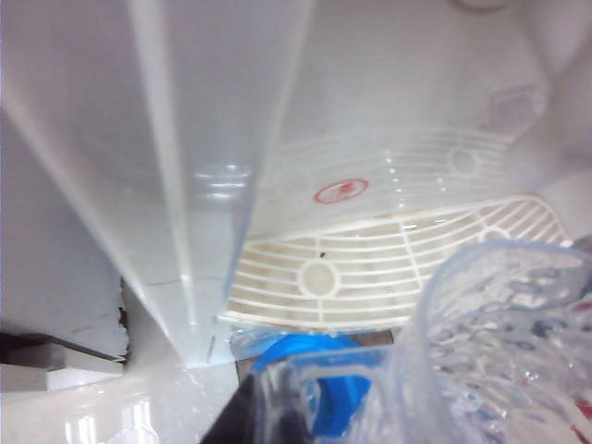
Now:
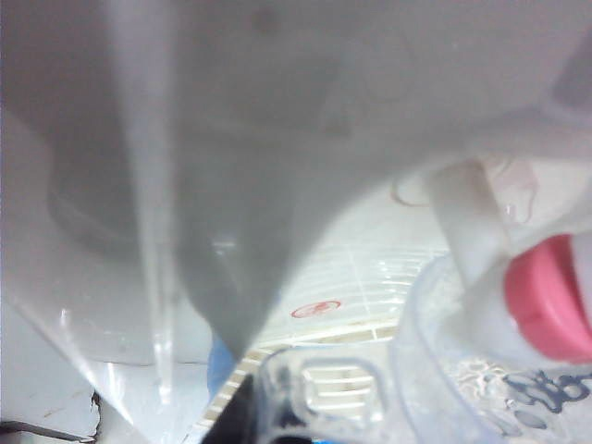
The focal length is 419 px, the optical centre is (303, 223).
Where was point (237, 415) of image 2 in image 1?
on the gripper
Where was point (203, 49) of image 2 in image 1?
out of view
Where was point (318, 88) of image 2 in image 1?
out of view
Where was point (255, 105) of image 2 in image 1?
out of view
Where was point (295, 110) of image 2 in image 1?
out of view
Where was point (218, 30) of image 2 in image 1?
out of view
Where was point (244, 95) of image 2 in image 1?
out of view
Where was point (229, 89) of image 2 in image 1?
out of view
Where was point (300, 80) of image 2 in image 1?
out of view
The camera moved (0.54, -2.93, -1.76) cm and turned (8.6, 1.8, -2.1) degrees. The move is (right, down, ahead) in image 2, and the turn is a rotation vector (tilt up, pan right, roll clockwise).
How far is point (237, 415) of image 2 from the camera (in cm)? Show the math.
In image 1: it moves with the camera, so can't triangulate
Depth ≈ 8.2 cm
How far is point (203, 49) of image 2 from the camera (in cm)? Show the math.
In image 1: out of view, so can't triangulate
Depth ≈ 6.5 cm
